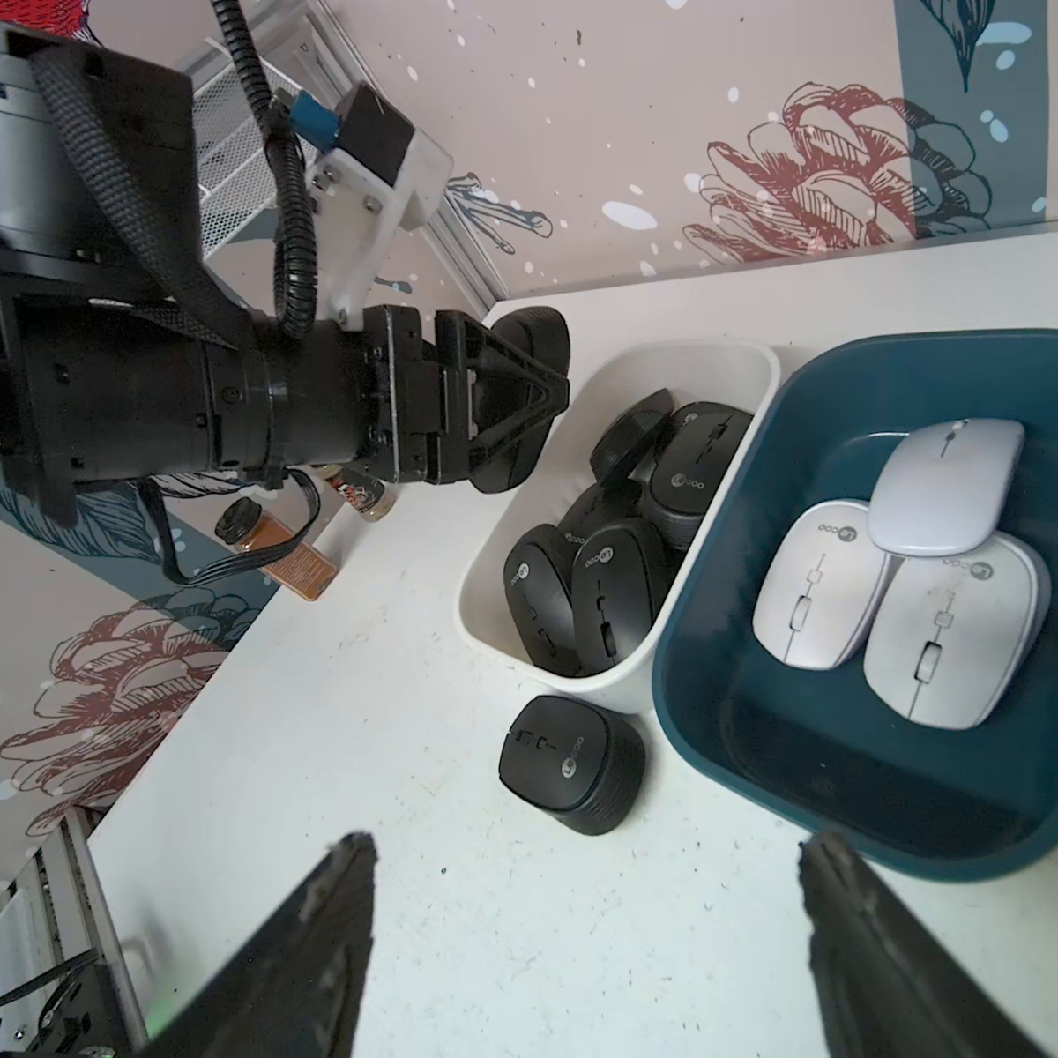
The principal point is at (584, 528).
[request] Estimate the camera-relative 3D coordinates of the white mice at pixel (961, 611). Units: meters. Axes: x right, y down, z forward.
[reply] (0.165, 0.037, 0.263)
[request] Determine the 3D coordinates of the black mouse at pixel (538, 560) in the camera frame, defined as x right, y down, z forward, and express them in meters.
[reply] (-0.033, 0.022, 0.381)
